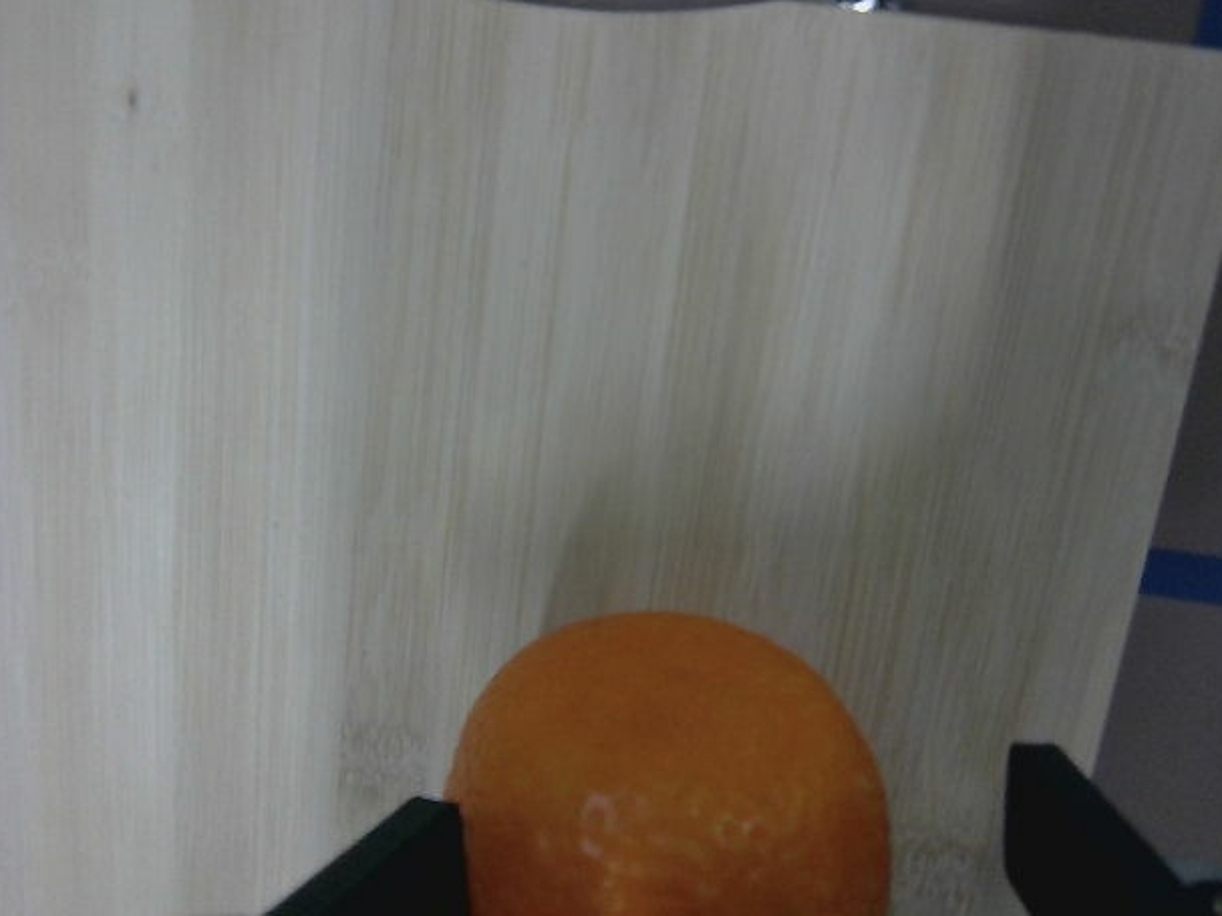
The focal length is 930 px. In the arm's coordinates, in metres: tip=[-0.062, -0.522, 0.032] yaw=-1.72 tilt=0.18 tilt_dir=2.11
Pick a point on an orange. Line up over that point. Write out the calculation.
Orange: at (677, 778)
Going straight down, the gripper lands at: (719, 719)
Gap right in the picture ≈ -0.001 m
Gap up in the picture ≈ 0.023 m (as if seen from straight overhead; perspective puts the point's pixel below the landing spot)
Picture right, in the arm's axes = (cos(yaw), sin(yaw)) = (cos(-1.72), sin(-1.72)) = (-0.149, -0.989)
Picture up, in the arm's axes = (-sin(yaw), cos(yaw)) = (0.989, -0.149)
Move = gap right * picture right + gap up * picture up = -0.001 * (-0.149, -0.989) + 0.023 * (0.989, -0.149) = (0.023, -0.002) m
Goal = tip + move = (-0.062, -0.522) + (0.023, -0.002) = (-0.039, -0.524) m
Length of the move = sqrt(0.023^2 + (-0.002)^2) = 0.023 m
Lined up to begin with (within 0.02 m)? 0.023 >= 0.02, so no
